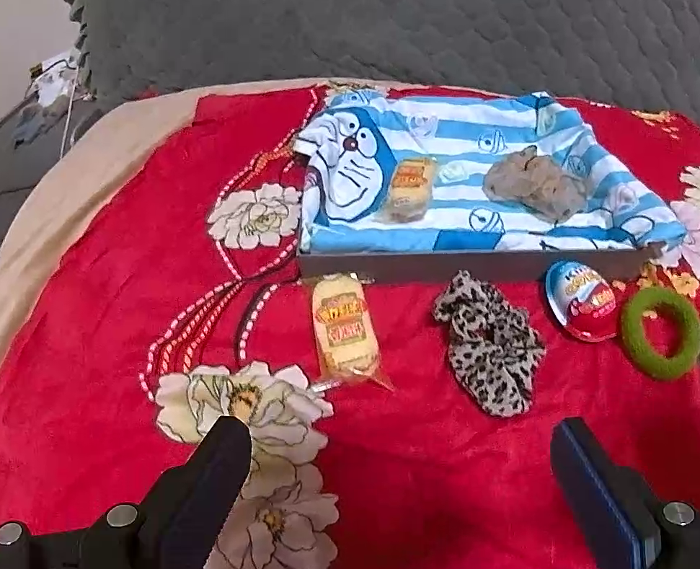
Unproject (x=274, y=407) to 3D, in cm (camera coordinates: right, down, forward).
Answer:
(-5.0, 7.8, 27.7)

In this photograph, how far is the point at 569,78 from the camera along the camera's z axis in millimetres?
649

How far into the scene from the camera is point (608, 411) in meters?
0.259

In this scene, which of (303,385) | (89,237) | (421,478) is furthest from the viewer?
(89,237)

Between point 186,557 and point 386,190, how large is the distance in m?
0.409

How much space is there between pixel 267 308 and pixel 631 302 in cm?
27.9

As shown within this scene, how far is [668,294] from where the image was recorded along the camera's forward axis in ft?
0.961

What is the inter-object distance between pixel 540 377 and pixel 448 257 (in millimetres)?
115

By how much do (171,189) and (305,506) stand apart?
0.353 m

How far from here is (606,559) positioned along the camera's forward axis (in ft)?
0.214

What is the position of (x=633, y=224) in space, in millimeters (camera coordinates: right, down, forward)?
(251, -57, 339)

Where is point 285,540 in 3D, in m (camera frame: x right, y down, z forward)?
(-0.040, 0.141, 0.218)

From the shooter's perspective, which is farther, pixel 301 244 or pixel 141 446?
pixel 301 244

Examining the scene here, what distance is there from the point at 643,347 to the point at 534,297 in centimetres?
9.9

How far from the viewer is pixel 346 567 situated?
209 millimetres

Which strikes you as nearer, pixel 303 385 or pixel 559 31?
pixel 303 385

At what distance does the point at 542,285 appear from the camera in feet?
1.135

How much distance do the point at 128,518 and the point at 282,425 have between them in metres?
0.210

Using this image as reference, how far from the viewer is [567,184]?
0.377 metres

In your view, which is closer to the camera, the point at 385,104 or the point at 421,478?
the point at 421,478

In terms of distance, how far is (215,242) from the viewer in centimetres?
38.8

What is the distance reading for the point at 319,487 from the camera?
9.74 inches

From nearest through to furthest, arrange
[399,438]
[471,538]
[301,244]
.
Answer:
[471,538]
[399,438]
[301,244]
